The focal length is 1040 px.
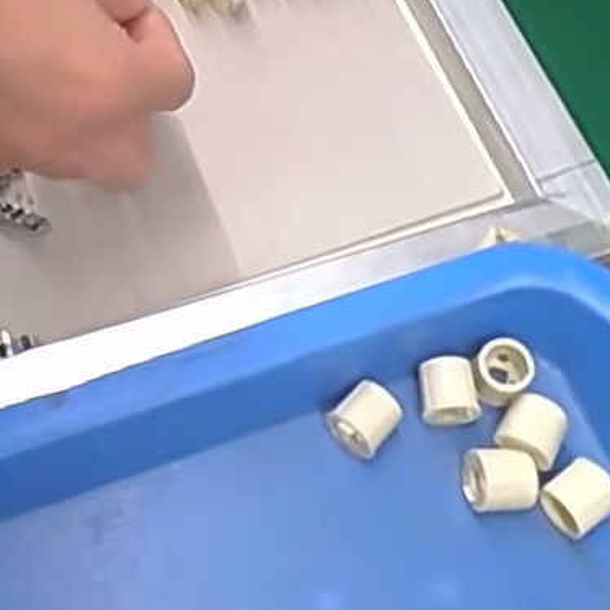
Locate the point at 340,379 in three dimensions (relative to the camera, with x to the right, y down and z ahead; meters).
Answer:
(0.011, 0.025, 0.372)

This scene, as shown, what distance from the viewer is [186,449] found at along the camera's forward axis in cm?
36.5

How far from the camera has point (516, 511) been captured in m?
0.375

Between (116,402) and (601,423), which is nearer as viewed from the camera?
(116,402)

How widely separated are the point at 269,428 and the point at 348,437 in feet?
0.090

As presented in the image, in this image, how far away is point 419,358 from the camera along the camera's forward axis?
380 millimetres

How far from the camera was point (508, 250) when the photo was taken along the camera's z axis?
379mm

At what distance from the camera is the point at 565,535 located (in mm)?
375

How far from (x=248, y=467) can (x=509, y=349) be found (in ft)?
0.333

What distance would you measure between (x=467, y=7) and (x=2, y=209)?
0.212 m

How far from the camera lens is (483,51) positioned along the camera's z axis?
0.434 m

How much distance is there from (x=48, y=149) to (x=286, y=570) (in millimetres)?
157

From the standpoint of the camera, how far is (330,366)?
36.4cm

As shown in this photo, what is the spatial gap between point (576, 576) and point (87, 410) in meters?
0.170

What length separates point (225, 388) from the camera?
0.351 metres

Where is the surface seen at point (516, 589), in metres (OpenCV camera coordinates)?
(0.067, 0.091, 0.368)

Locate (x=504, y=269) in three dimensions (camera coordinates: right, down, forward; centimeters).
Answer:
(6.8, -1.3, 37.2)

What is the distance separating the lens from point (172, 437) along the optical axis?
1.171ft

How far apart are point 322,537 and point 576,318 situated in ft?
0.374
